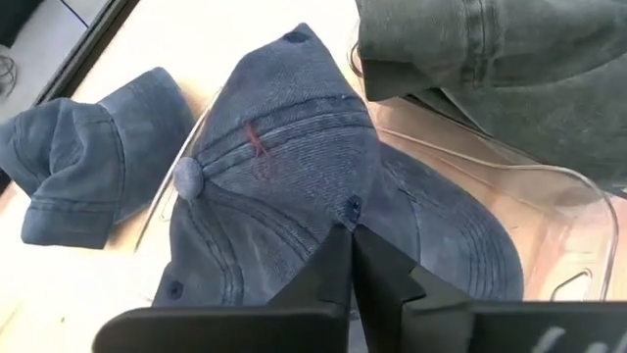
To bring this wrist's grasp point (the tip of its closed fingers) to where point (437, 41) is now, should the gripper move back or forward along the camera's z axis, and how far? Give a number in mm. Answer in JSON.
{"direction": "forward", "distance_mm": 29}

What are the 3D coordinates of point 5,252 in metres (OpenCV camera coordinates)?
(-0.353, 0.082, 0.357)

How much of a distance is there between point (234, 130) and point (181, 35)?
364 mm

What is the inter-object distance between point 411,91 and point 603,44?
0.285 feet

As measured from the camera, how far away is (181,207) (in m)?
0.124

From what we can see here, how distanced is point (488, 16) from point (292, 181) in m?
0.107

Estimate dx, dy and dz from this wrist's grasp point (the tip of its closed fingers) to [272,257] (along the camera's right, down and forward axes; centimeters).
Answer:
(-2.5, 0.8, 0.0)

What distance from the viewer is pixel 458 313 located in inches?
1.46

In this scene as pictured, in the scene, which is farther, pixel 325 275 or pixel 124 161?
pixel 124 161

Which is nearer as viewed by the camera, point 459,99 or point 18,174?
point 459,99

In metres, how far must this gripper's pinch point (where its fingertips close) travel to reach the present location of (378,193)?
0.020

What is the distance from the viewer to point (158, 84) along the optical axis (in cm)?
34.4

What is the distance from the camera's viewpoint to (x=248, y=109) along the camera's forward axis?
0.117 m

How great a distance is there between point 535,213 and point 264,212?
0.263 metres

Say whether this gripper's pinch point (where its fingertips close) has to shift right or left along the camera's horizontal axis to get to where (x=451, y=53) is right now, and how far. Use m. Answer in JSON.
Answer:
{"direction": "right", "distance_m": 0.051}

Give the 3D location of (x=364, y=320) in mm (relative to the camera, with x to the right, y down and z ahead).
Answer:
(13, 37, 83)

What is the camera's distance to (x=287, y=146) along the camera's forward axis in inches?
4.37

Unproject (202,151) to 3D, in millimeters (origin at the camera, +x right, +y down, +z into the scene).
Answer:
(-44, -11, 121)

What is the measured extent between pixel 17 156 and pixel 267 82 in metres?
0.368

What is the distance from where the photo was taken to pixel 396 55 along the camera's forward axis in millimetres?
150

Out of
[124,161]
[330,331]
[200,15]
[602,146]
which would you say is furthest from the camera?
[200,15]

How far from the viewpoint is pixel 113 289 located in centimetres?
32.4

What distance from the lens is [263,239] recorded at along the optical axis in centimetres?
11.1

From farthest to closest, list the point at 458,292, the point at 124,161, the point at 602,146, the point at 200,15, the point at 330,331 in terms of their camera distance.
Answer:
the point at 200,15
the point at 124,161
the point at 602,146
the point at 458,292
the point at 330,331

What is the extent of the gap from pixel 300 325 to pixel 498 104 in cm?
18.8

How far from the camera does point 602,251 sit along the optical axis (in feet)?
0.840

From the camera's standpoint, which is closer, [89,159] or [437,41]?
[437,41]
